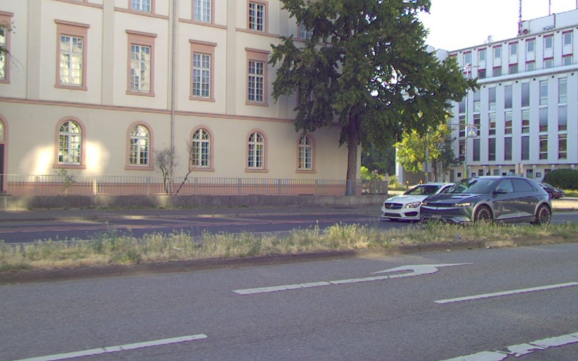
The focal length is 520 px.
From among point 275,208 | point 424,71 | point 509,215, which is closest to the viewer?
point 509,215

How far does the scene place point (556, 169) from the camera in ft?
229

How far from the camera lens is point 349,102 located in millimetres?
26350

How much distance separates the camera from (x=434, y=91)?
1218 inches

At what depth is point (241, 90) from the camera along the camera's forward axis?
30.3 m

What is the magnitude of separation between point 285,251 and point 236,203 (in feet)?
53.8

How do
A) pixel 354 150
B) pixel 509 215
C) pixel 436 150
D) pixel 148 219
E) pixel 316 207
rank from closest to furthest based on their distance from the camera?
pixel 509 215 → pixel 148 219 → pixel 316 207 → pixel 354 150 → pixel 436 150

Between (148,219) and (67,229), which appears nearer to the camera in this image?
(67,229)

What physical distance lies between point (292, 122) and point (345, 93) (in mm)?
4667

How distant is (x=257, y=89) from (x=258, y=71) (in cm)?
105

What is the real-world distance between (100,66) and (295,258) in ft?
67.3

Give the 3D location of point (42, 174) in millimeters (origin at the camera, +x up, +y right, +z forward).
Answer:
(263, -11835, 24206)

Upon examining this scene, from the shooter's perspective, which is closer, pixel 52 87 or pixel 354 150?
pixel 52 87

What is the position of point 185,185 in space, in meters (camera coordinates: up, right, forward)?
(-0.28, -5.72, 28.36)

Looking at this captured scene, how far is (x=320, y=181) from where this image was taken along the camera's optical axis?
1316 inches

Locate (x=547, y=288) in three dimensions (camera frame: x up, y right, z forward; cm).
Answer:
(-139, 343, 736)

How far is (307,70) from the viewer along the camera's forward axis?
28.9m

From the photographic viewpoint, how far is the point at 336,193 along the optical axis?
1137 inches

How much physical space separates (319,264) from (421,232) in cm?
387

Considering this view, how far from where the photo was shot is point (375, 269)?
822cm

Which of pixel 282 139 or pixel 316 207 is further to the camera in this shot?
pixel 282 139

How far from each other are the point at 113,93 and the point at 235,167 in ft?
26.0

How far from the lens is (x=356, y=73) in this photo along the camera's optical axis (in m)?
25.7
